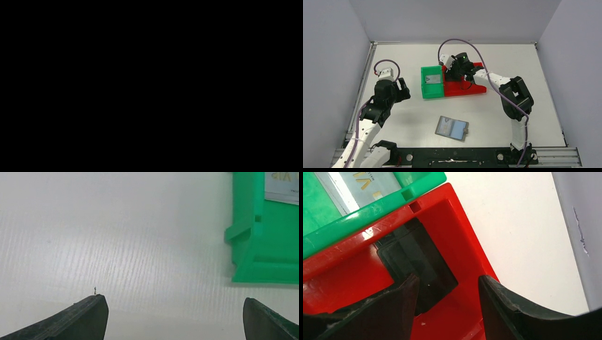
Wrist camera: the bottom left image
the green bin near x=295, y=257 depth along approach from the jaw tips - 15 cm
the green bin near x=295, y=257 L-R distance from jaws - right: 14 cm
